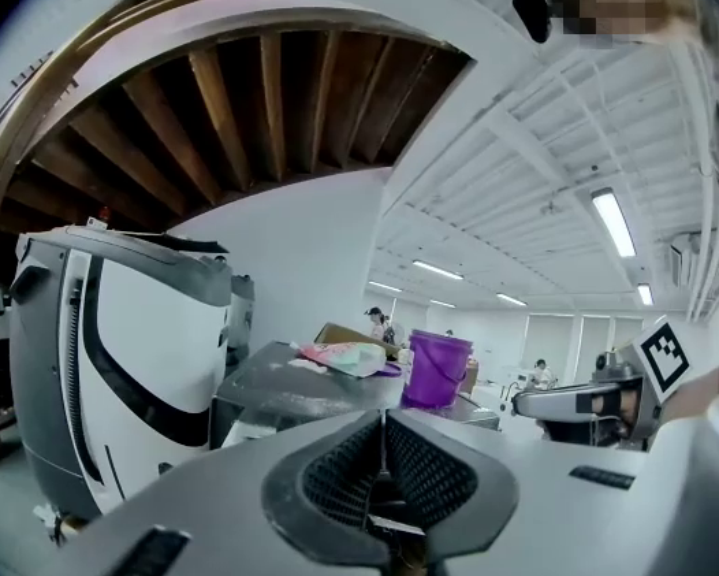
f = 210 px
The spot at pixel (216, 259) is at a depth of 59.7 cm.
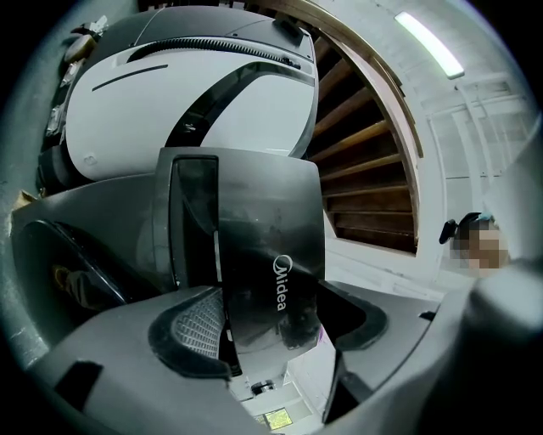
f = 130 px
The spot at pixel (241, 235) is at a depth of 8.3 cm.
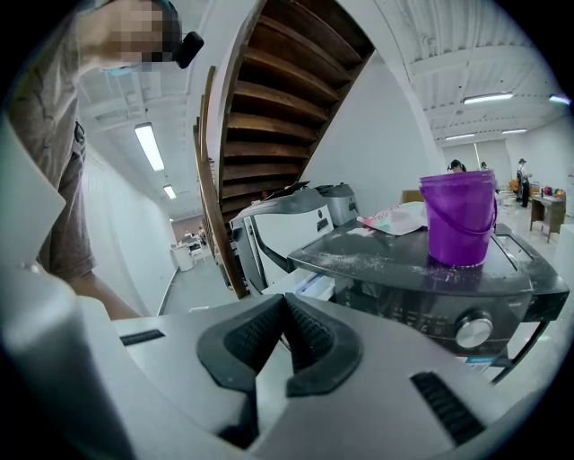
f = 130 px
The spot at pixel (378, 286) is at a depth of 19.6 cm.
